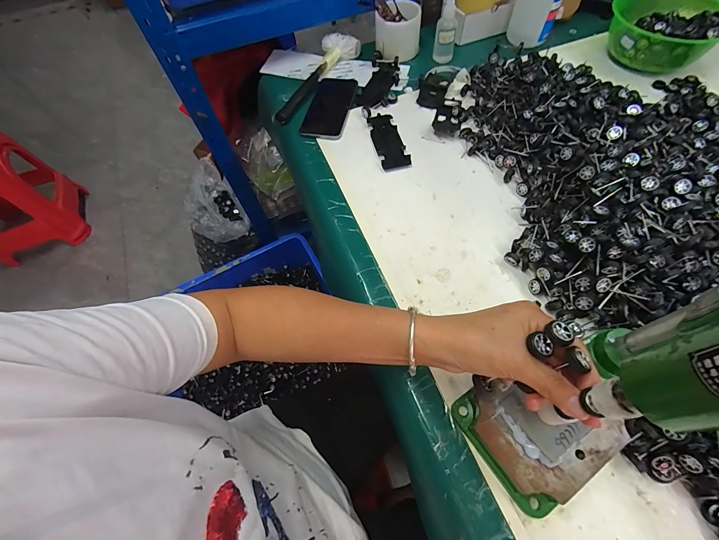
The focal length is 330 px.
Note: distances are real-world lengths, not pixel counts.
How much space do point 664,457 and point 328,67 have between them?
2.491ft

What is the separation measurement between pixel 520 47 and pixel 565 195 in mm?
409

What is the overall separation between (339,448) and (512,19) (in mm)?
885

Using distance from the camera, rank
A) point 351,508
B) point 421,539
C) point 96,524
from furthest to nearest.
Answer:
point 421,539 > point 351,508 > point 96,524

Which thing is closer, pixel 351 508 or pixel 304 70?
pixel 351 508

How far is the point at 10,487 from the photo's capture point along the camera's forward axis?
152 millimetres

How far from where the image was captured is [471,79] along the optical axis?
0.616m

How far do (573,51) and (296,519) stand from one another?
889 millimetres

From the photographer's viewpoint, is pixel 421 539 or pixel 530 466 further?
pixel 421 539

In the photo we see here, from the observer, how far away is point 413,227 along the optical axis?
1.533ft

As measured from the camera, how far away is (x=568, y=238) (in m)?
0.395

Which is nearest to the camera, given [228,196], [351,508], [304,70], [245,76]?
[351,508]

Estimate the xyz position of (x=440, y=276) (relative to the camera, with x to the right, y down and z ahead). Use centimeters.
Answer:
(10.6, 0.9, 42.7)

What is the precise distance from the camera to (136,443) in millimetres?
204

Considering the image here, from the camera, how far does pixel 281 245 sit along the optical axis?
102.1cm

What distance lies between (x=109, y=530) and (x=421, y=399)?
27.3 cm

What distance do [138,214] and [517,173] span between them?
5.845ft

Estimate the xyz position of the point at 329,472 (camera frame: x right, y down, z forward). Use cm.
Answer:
(-4.0, 27.4, 44.0)

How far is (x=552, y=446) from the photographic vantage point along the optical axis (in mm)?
294

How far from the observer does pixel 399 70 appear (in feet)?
2.097

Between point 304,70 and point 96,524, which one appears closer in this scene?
point 96,524

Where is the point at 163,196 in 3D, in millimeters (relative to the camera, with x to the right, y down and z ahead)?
(-972, -363, 1613)

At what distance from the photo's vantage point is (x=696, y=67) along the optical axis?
22.85 inches
